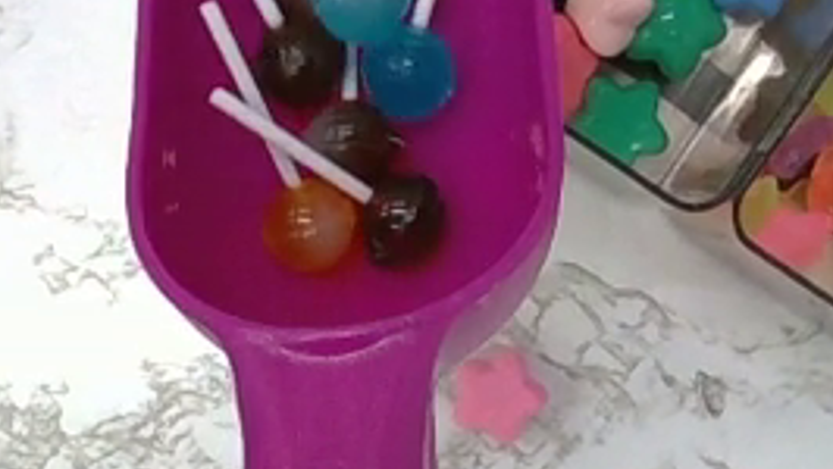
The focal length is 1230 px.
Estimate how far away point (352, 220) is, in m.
0.181
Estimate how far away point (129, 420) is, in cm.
32.1
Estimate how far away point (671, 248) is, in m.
0.313
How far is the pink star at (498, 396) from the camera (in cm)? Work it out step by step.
Actual span: about 2.1 cm
Endpoints: (459, 421), (531, 376)
Apparent span = sqrt((531 - 459)^2 + (421 - 376)^2) = 85 px
Distance = focal length * actual span / apparent span = 1230 * 2.1 / 85 = 30.4 cm
